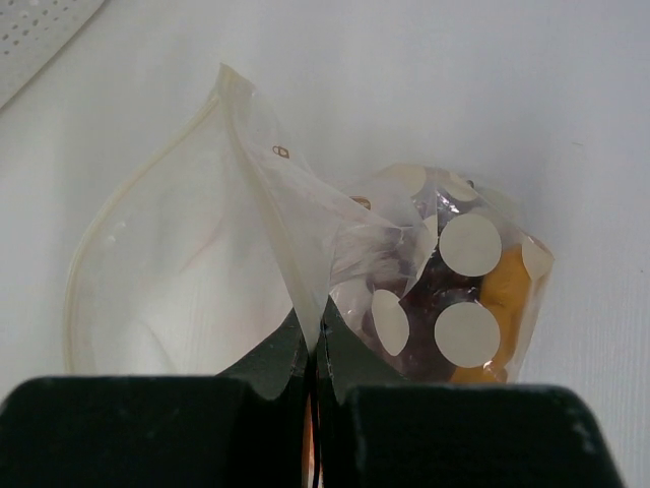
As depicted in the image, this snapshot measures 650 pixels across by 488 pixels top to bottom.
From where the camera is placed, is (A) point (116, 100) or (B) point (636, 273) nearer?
(B) point (636, 273)

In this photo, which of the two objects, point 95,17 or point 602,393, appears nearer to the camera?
point 602,393

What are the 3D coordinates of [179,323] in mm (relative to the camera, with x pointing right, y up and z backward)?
(-126, -66, -343)

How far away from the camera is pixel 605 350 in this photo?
0.856 feet

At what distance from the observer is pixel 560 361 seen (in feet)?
0.87

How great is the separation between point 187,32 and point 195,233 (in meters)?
0.16

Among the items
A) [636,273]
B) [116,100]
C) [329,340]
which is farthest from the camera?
[116,100]

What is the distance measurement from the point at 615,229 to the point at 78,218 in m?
0.41

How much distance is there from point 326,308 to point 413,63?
0.23m

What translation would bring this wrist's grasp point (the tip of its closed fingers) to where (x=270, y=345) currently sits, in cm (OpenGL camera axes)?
(-0.9, -0.3, 5.3)

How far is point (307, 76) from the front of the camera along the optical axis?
0.30 m

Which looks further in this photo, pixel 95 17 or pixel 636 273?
pixel 95 17

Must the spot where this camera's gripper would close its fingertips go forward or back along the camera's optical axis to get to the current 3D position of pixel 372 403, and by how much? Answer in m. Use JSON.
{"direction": "back", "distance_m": 0.116}

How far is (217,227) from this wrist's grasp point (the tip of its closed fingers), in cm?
21.1

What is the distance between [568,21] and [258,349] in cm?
31.5

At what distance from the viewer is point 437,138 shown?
0.28m

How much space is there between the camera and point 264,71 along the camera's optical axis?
12.12 inches

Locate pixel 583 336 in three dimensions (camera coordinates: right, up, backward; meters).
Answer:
(0.173, -0.059, -0.263)

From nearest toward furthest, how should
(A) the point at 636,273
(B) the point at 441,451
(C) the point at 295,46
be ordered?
(B) the point at 441,451 → (A) the point at 636,273 → (C) the point at 295,46

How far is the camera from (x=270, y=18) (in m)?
0.31

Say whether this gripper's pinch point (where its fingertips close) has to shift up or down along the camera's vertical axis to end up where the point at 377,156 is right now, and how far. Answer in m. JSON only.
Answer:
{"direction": "up", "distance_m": 0.087}

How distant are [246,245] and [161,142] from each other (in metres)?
0.11

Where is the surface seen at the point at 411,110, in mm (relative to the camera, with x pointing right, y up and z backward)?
(63, 99, -288)

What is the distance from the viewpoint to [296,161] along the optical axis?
29.8 centimetres

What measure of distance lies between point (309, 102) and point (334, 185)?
0.221 ft

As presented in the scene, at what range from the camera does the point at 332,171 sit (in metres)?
0.29

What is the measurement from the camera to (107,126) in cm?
32.9
